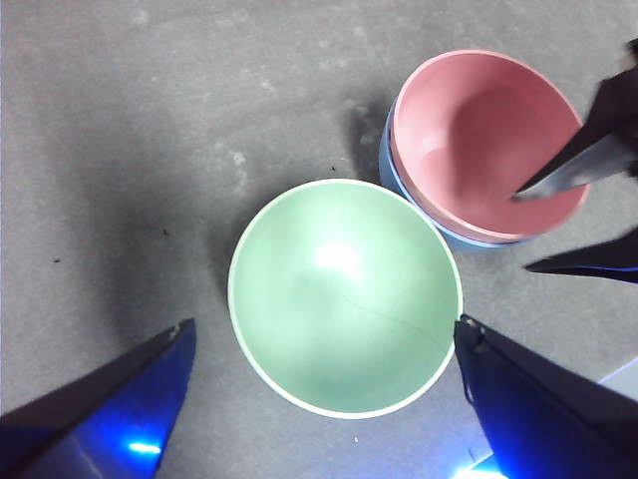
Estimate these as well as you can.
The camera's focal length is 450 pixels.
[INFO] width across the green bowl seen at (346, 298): 14.7 centimeters
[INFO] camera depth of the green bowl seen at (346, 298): 35.2 centimeters
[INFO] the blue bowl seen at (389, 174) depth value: 33.6 centimeters
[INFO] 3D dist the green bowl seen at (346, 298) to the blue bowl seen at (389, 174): 10.1 centimeters
